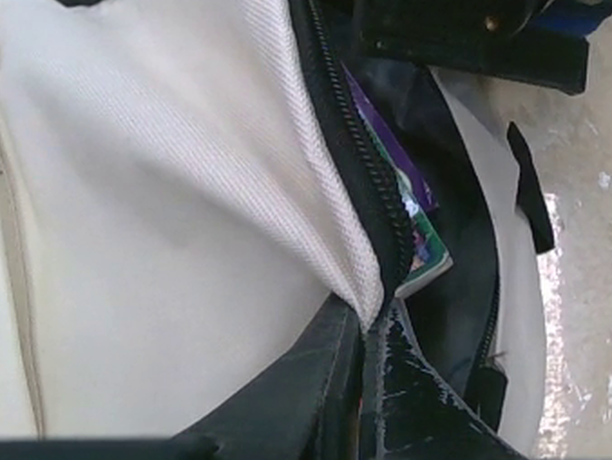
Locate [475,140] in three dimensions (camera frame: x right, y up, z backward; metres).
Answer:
(0.073, 0.039, -0.298)

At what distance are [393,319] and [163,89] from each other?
85mm

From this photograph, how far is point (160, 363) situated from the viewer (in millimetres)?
191

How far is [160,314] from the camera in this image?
190 mm

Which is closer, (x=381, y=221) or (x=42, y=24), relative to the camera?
(x=381, y=221)

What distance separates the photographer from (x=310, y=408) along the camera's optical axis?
8.8cm

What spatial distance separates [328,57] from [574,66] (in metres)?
0.167

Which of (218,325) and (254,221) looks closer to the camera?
(254,221)

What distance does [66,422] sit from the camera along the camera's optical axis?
0.224 m

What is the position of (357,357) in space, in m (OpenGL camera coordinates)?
(0.008, -0.019, -0.109)

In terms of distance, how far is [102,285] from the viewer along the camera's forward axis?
21.1cm

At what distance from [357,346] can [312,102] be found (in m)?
0.049

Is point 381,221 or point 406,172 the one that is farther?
point 406,172

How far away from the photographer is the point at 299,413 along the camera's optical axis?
8.7cm

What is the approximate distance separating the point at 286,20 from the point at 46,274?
0.132 meters

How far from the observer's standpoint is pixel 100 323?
213mm

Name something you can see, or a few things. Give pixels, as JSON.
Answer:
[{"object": "book", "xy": [426, 241]}]

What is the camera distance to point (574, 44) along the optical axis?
0.892 feet
